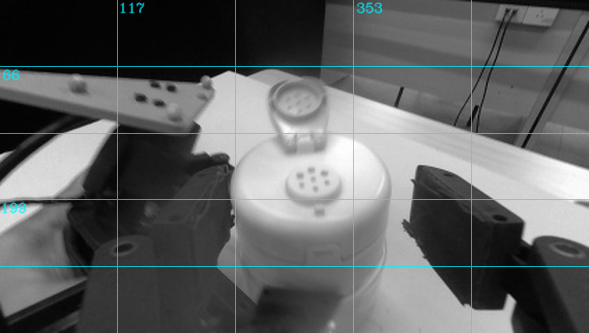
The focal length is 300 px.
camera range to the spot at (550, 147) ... 1448 millimeters.
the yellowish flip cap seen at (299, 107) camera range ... 153 millimeters.
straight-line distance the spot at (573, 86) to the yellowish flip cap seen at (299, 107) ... 1401 millimeters.
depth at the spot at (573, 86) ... 1089 millimeters.
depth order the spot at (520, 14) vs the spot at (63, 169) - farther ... The spot at (520, 14).
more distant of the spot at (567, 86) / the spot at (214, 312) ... The spot at (567, 86).
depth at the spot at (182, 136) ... 128 millimeters.
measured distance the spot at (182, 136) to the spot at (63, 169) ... 306 millimeters.
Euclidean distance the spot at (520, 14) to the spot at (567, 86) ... 320 millimeters.
